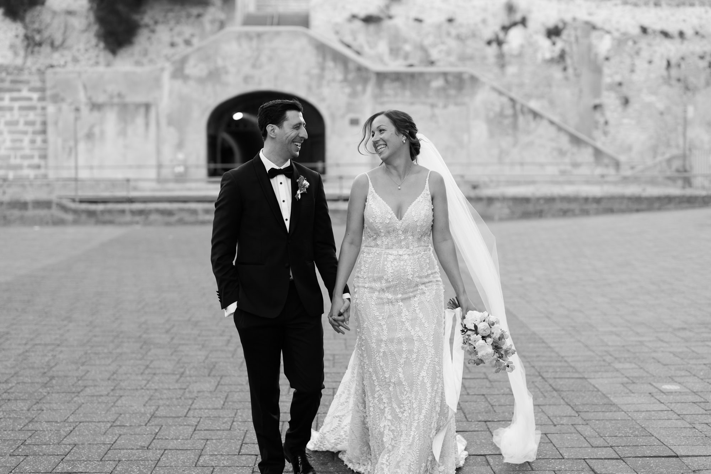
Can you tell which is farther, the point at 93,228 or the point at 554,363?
the point at 93,228

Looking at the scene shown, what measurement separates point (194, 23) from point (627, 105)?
56.7 feet

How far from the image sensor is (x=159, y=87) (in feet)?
73.4

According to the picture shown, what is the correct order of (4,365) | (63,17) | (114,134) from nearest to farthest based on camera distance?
(4,365) < (114,134) < (63,17)

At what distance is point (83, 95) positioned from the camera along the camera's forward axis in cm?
2239

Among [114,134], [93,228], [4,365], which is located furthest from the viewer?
[114,134]

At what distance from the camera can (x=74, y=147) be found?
22.5 meters

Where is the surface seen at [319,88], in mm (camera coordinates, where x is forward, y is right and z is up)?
(22500, -1053, 4368)

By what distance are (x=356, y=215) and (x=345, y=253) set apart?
0.69 ft

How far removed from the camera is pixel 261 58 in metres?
22.5

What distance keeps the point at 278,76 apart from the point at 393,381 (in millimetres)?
19611

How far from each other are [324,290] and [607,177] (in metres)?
14.7

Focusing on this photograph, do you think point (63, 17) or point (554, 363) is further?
point (63, 17)

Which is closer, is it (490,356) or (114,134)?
(490,356)

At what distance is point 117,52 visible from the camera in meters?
29.0

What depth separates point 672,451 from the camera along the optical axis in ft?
14.0

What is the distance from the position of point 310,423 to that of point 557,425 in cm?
169

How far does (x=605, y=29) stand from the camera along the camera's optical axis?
1189 inches

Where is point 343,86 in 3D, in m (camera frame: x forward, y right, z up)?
(22.47, -0.34, 4.42)

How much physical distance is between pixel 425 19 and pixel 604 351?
24.7m

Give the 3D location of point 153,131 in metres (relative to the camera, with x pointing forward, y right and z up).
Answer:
(22.45, -5.95, 3.11)

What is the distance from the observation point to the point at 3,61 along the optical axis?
96.3ft

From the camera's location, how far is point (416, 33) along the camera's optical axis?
2944 cm
